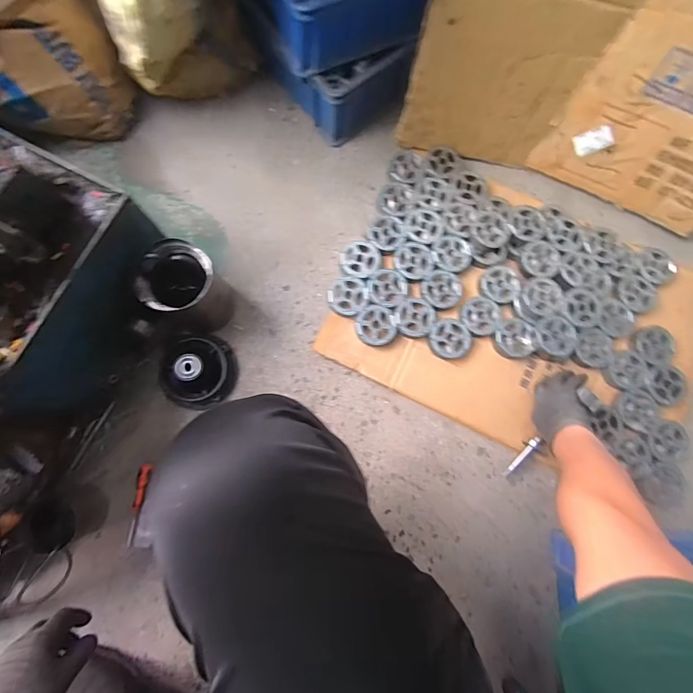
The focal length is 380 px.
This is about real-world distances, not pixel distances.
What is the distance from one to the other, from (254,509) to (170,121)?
0.901 metres

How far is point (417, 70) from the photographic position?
722 millimetres

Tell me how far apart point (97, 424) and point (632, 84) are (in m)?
1.160

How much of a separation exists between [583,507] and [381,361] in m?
0.431

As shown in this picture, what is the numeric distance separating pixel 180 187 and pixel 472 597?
1002mm

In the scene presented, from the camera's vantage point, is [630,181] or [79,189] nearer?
[79,189]

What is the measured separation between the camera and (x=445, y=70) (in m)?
0.722

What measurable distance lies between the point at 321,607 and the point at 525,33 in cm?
89.2

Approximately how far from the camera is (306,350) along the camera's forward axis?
0.775 meters

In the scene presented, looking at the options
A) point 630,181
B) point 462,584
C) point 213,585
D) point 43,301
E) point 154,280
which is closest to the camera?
point 213,585

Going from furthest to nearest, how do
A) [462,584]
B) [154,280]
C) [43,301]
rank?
1. [462,584]
2. [154,280]
3. [43,301]

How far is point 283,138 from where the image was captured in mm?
862

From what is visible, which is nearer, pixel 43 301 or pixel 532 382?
pixel 43 301

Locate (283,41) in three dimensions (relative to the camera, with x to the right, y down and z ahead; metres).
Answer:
(-0.111, -0.532, 0.674)

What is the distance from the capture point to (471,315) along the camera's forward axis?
76.7cm

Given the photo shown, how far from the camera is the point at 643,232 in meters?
0.880

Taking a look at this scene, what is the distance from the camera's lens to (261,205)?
0.830m

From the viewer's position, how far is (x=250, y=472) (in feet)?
0.862

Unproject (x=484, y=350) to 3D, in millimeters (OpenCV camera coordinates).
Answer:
(279, 8, 779)

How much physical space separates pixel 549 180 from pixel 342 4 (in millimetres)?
554

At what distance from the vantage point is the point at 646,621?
26.3 cm

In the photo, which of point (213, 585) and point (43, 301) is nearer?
point (213, 585)

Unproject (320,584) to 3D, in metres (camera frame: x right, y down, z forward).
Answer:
(-0.021, 0.189, 0.303)
